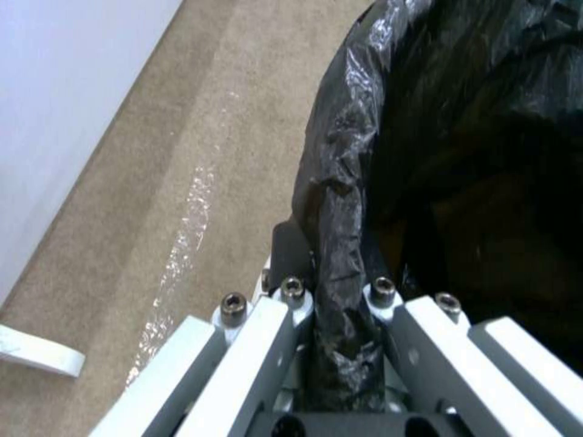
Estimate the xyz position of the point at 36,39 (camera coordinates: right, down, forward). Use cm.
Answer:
(-37.4, -19.6, 43.2)

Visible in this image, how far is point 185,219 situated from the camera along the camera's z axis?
0.596 meters

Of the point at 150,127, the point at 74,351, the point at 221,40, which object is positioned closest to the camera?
the point at 74,351

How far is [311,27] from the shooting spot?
3.132 feet

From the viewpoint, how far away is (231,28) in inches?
34.40

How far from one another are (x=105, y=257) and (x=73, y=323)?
96 millimetres

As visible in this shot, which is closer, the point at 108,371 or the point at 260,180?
the point at 108,371

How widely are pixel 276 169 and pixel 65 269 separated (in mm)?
430

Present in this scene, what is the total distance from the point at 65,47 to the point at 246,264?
411 millimetres

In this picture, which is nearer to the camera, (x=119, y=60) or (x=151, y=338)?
(x=151, y=338)

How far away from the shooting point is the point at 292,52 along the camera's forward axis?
0.882 metres

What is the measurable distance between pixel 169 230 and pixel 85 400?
0.801 ft

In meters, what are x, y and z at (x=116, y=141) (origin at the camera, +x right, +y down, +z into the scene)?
(-0.381, -0.124, 0.641)

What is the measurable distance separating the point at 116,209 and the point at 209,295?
0.747 feet

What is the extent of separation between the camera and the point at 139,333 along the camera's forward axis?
495mm

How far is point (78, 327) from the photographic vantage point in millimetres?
483

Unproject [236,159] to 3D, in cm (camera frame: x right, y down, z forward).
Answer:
(-12.6, -10.1, 68.1)

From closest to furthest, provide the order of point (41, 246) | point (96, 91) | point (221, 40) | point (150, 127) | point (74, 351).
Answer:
1. point (74, 351)
2. point (41, 246)
3. point (96, 91)
4. point (150, 127)
5. point (221, 40)

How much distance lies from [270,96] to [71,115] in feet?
1.443

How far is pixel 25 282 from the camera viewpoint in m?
0.495

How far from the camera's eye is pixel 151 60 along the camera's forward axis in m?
0.757

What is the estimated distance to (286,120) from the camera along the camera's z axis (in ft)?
2.502

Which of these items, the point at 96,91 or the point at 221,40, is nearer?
the point at 96,91
